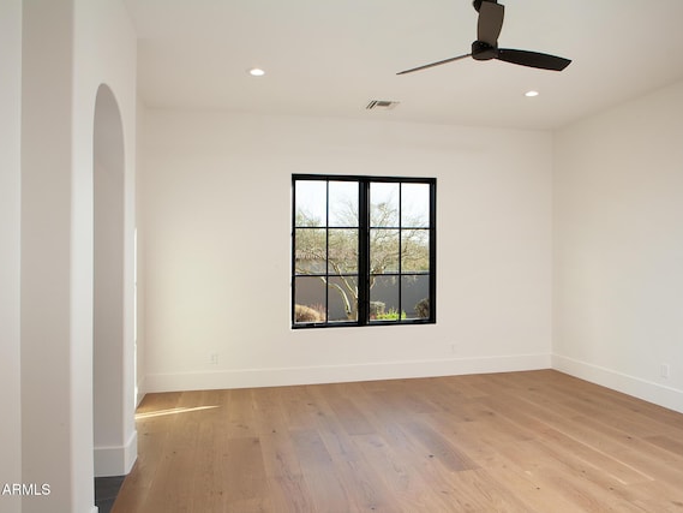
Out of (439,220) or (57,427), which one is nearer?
(57,427)

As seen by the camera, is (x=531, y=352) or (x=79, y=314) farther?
(x=531, y=352)

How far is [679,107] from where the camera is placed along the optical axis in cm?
406

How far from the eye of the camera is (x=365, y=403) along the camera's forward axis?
438cm

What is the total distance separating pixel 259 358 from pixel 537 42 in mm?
3661

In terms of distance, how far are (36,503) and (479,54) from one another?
2814 millimetres

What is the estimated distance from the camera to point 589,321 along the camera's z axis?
5098 millimetres

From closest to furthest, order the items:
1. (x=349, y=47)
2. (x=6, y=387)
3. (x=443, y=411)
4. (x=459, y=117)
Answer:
(x=6, y=387) < (x=349, y=47) < (x=443, y=411) < (x=459, y=117)

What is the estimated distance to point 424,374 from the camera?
17.4 feet

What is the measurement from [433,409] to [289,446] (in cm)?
141

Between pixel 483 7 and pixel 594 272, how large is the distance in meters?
3.69

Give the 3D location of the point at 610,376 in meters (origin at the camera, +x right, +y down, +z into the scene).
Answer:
(2.66, 1.19, 4.80)

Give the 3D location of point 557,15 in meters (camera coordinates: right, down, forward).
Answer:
(1.27, -1.42, 2.86)

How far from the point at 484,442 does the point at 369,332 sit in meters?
1.95

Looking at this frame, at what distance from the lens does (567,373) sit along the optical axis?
539 centimetres

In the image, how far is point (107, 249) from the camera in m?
2.89

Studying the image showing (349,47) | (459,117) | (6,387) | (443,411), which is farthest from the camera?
(459,117)

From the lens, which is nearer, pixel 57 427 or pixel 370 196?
pixel 57 427

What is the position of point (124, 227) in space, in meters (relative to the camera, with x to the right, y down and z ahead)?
(-1.28, -0.17, 2.90)

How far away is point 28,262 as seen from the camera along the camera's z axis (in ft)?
6.30

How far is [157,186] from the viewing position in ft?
15.7

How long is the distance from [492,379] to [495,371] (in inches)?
11.1

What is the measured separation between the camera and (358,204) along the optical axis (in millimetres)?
5268
